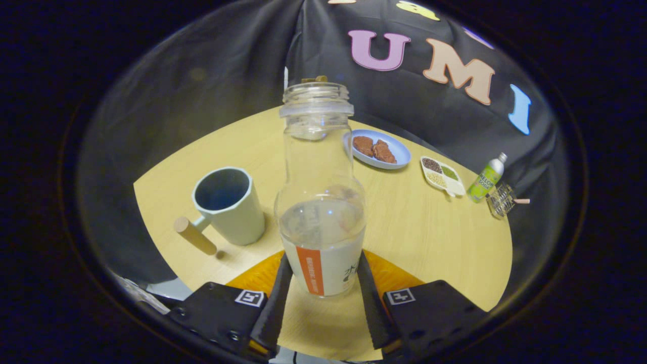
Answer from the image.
(1) Is the bottle at (320, 196) under 0.034 m wide? Format: JSON
Solution: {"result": false}
(2) Okay, so there's the bottle at (320, 196). Is the blue plate at (398, 149) farther from the camera than that, or closer? Format: JSON
Solution: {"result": "farther"}
